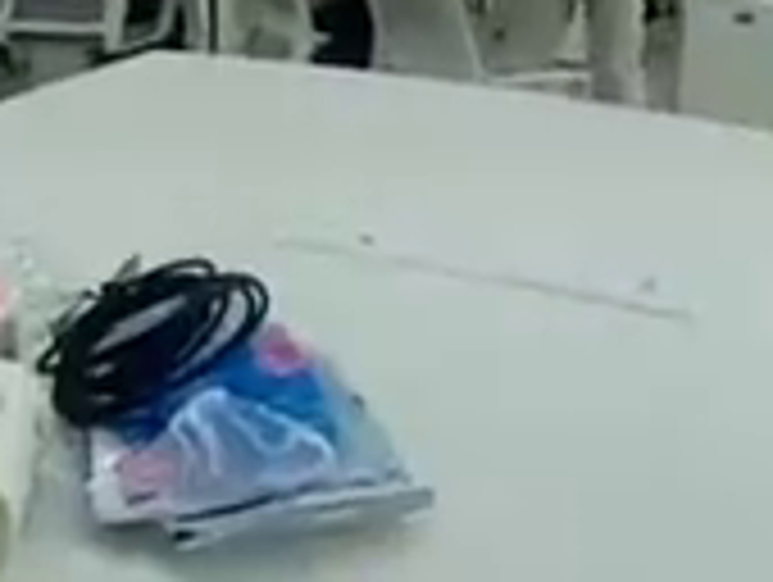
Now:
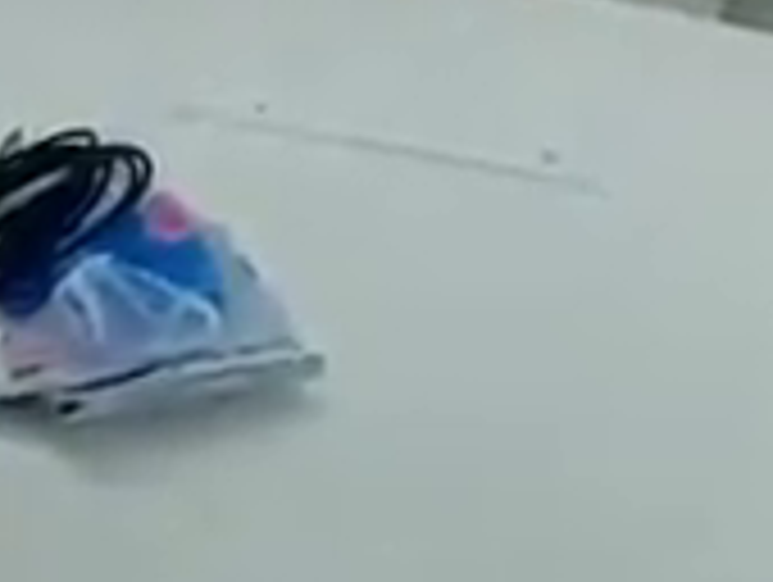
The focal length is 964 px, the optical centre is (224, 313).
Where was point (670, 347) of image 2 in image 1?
[768, 476]
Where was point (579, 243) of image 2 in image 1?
[679, 372]
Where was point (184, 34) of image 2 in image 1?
[288, 160]
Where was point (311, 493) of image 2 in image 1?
out of view
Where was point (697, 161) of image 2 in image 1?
out of view
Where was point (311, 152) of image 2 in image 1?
[416, 281]
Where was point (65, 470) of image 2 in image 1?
out of view
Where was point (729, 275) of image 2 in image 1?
out of view
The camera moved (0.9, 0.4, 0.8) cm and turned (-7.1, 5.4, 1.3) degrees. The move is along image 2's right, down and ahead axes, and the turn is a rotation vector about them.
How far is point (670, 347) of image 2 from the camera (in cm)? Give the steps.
Match in image 1: (768, 476)
Lens distortion: too large to triangulate
Estimated depth ≈ 41.8 cm
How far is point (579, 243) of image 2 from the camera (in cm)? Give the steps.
Match in image 1: (679, 372)
Lens distortion: too large to triangulate
Estimated depth ≈ 50.6 cm
